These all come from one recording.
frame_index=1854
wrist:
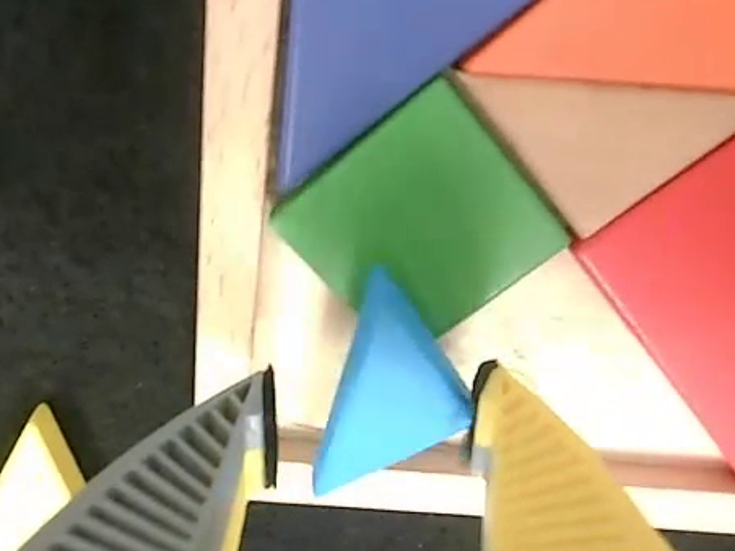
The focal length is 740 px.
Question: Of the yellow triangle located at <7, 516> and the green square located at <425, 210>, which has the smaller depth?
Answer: the green square

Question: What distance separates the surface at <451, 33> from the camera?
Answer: roughly 10.8 cm

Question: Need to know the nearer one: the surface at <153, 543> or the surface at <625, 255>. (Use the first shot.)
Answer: the surface at <153, 543>

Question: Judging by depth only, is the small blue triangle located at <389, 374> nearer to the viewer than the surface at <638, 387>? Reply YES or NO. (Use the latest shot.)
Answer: YES

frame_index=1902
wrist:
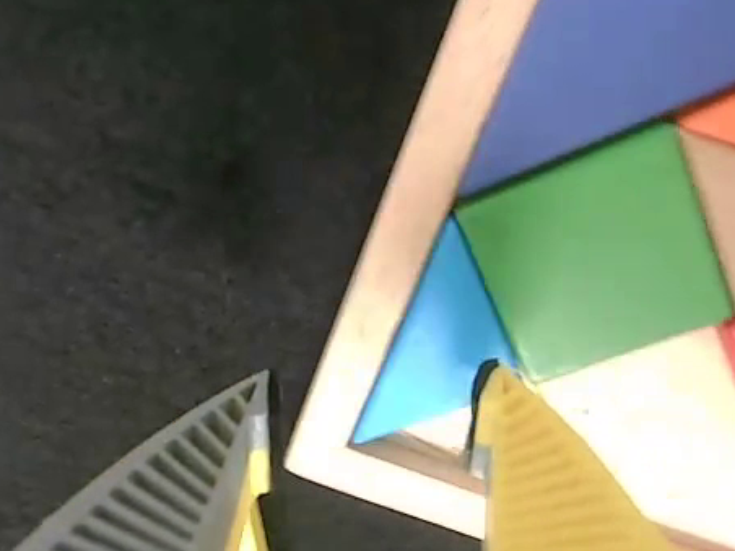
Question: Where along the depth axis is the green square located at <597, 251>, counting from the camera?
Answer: roughly 12.7 cm

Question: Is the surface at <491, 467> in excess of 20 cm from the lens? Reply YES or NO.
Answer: NO

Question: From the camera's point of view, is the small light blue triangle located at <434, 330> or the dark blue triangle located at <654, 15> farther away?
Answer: the small light blue triangle

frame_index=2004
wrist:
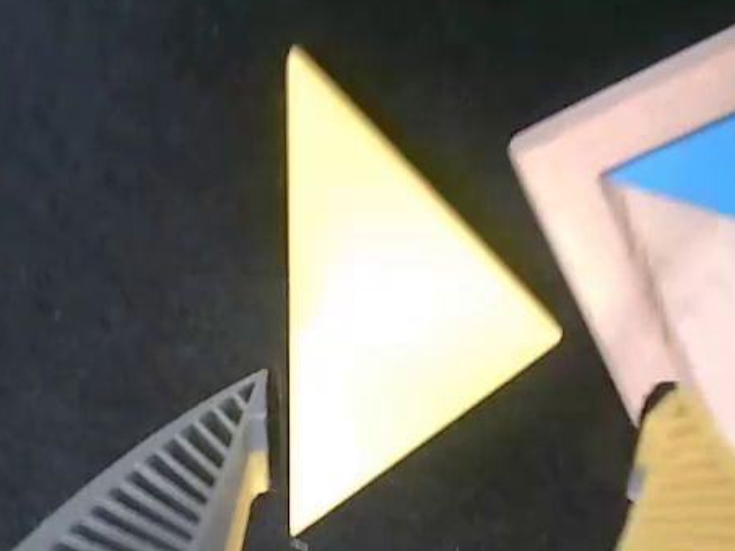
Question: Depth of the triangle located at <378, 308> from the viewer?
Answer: roughly 12.9 cm

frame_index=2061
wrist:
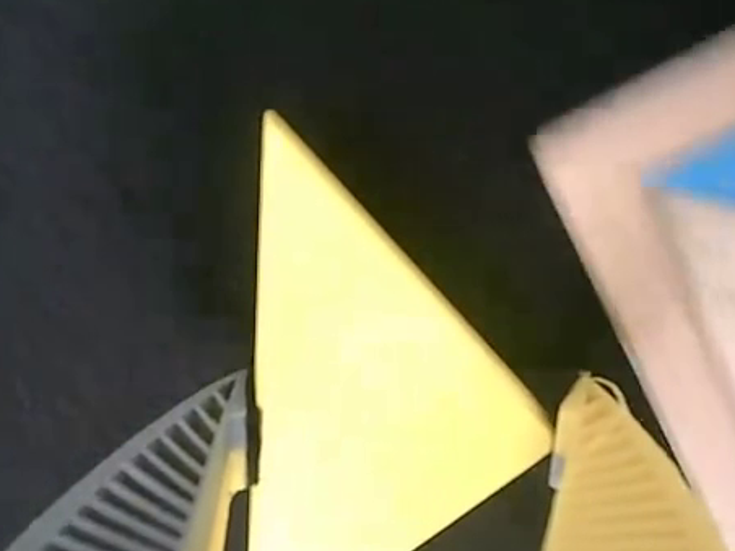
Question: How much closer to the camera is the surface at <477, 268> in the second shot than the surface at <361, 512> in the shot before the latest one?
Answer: 2.8 cm

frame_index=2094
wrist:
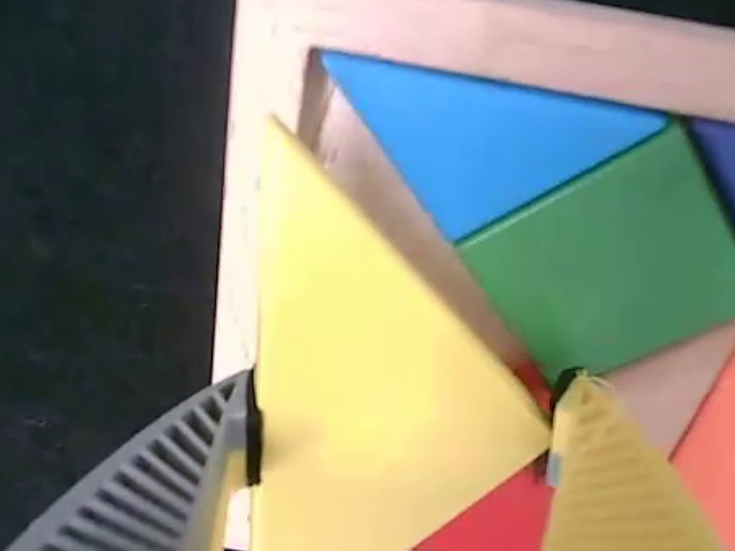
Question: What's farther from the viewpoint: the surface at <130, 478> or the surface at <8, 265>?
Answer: the surface at <8, 265>

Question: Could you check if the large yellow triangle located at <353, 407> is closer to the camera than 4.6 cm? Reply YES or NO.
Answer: NO

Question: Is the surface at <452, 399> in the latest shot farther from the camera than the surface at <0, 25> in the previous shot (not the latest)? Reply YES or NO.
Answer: YES

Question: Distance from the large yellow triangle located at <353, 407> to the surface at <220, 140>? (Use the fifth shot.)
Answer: roughly 4.7 cm

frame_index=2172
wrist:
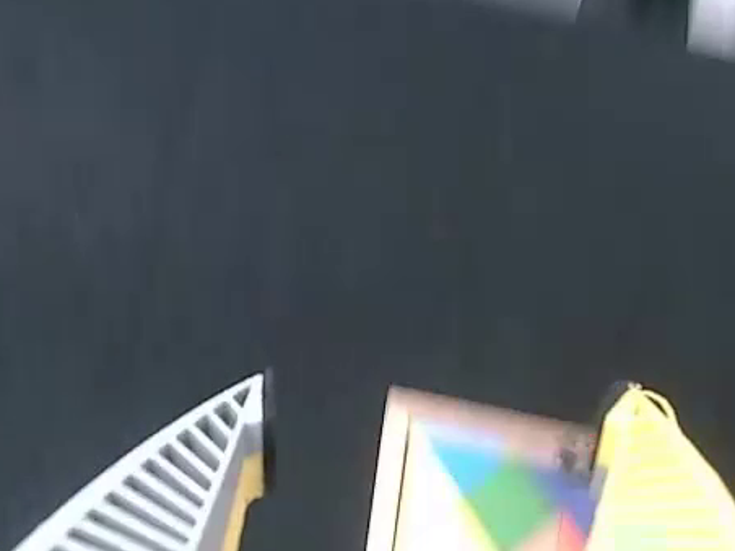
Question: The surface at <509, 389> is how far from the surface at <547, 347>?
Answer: roughly 3.2 cm

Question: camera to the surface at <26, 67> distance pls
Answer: roughly 40.4 cm

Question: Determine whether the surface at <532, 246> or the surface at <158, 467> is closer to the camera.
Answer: the surface at <158, 467>

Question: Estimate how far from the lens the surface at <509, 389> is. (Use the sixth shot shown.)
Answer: roughly 38.6 cm

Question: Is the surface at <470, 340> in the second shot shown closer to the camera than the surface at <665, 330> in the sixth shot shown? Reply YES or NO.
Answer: YES

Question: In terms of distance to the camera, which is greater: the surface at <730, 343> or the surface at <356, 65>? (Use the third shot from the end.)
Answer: the surface at <730, 343>

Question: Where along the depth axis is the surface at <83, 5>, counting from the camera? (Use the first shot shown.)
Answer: roughly 11.1 cm

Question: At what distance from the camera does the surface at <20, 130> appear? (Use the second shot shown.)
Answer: roughly 13.1 cm

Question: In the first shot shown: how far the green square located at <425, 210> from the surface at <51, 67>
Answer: roughly 6.3 cm

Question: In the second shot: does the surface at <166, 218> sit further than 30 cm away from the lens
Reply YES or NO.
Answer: NO

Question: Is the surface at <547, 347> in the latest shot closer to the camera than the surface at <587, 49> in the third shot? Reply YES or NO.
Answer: NO

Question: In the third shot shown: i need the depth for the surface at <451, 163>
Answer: roughly 12.6 cm

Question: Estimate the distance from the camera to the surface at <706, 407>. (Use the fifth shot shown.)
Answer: roughly 13.8 cm

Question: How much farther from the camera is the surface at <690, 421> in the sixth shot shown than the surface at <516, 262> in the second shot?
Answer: 26.9 cm

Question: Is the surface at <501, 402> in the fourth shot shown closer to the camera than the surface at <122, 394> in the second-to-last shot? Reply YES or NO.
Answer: YES

